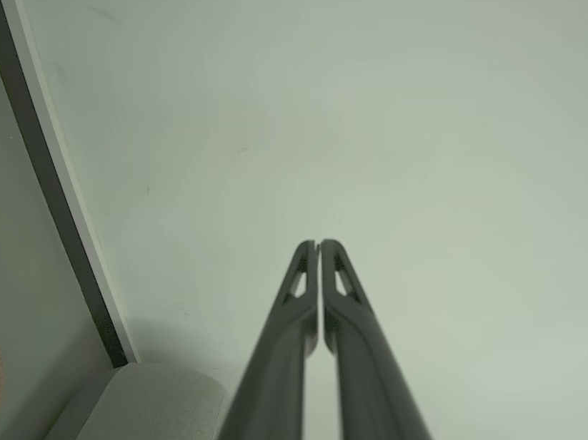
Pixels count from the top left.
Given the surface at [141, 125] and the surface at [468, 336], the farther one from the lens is the surface at [468, 336].
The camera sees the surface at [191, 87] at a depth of 0.557 m.
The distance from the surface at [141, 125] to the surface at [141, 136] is 0.020 m.
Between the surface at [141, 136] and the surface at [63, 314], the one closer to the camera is the surface at [141, 136].
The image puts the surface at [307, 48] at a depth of 0.521 m.
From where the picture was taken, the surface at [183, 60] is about 0.539 m away.
